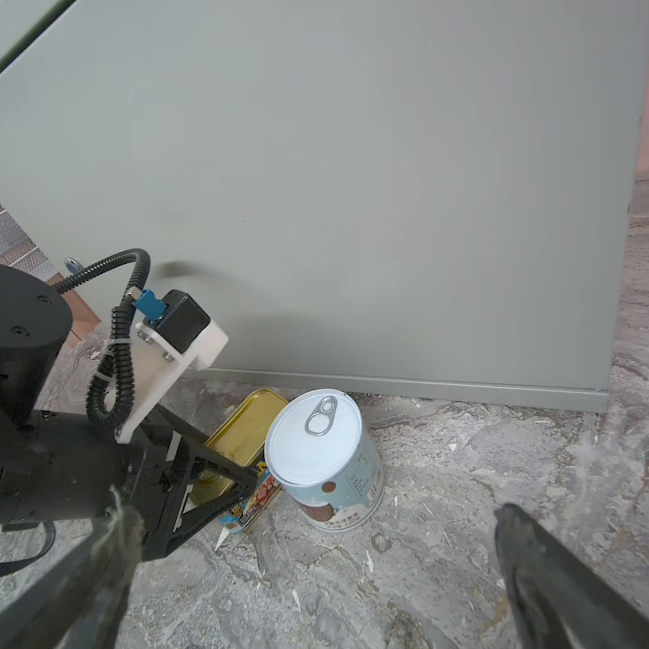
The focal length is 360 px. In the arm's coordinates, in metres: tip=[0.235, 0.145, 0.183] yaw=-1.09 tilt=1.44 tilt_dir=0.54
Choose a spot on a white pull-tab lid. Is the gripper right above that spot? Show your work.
White pull-tab lid: at (316, 429)
Going straight down, the gripper lands: below the picture
Offset right in the picture: about -0.042 m
Offset up in the picture: about 0.125 m
Picture right, in the arm's axes = (cos(yaw), sin(yaw)) = (cos(-1.09), sin(-1.09)) = (0.462, -0.887)
Picture up, in the arm's axes = (-sin(yaw), cos(yaw)) = (0.887, 0.462)
Move = offset right * picture right + offset up * picture up = -0.042 * (0.462, -0.887) + 0.125 * (0.887, 0.462) = (0.091, 0.095) m
New position = tip + move = (0.235, 0.145) + (0.091, 0.095) = (0.326, 0.240) m
Distance to move = sqrt(0.091^2 + 0.095^2) = 0.132 m
Lined up (within 0.02 m)? 0.132 >= 0.02, so no
